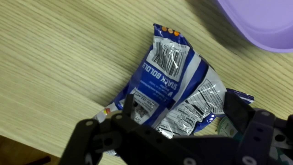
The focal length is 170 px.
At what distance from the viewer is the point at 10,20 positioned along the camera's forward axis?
165 millimetres

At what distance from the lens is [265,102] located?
0.21 m

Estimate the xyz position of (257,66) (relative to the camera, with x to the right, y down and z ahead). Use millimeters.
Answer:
(127, -17, 194)

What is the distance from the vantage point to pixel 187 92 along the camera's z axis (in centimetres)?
14.8

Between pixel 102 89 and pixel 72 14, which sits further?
pixel 102 89

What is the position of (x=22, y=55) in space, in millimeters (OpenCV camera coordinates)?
(-132, -27, 176)

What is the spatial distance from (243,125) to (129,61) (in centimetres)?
12.2

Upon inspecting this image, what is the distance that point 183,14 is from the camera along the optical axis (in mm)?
172

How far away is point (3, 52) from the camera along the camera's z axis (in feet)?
0.57

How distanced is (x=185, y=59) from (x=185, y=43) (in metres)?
0.01

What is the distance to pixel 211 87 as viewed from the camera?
150 millimetres

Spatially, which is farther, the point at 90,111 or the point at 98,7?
the point at 90,111

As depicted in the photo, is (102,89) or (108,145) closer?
(108,145)

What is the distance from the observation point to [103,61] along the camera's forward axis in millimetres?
183

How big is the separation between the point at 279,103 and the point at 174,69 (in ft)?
0.53

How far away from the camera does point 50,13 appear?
0.540ft

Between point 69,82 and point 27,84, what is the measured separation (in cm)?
4.5

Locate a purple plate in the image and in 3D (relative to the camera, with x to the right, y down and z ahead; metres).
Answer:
(270, 30), at (0.130, -0.054, 0.179)
